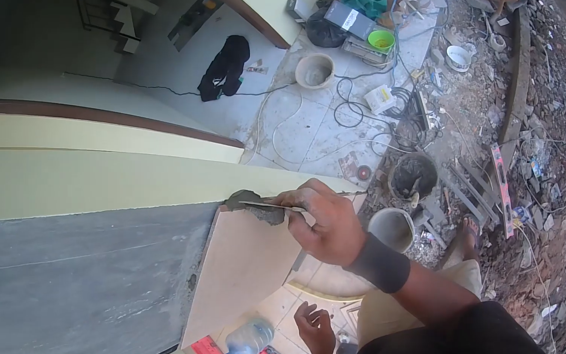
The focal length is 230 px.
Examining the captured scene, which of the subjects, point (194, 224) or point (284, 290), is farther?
point (284, 290)

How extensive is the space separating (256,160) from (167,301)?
1461 mm

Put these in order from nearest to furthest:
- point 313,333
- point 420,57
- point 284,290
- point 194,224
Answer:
point 194,224
point 313,333
point 420,57
point 284,290

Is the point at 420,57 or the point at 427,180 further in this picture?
the point at 420,57

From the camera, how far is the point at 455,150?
111.3 cm

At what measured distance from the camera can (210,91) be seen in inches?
74.48

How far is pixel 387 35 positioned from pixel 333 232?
62.94 inches

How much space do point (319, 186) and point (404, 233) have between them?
115.2cm

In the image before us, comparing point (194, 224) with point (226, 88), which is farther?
point (226, 88)

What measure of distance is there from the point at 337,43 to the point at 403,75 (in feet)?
1.546

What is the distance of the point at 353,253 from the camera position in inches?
10.56

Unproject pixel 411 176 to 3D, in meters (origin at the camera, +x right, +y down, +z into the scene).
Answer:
(0.716, -0.017, 1.161)

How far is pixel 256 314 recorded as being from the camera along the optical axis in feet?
5.373

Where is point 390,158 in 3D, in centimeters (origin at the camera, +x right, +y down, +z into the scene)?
(64.7, -12.5, 130.2)

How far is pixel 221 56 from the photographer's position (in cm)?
190.6

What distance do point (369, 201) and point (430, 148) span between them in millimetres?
511

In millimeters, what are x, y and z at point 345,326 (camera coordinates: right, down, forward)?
(441, 1025, 1330)

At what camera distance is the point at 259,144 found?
1.699 meters

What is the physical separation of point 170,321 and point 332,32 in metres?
1.631

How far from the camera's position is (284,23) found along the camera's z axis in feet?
4.861

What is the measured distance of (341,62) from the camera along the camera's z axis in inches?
55.01

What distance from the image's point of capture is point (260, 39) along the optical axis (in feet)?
5.421

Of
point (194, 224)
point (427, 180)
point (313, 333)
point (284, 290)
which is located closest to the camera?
point (194, 224)
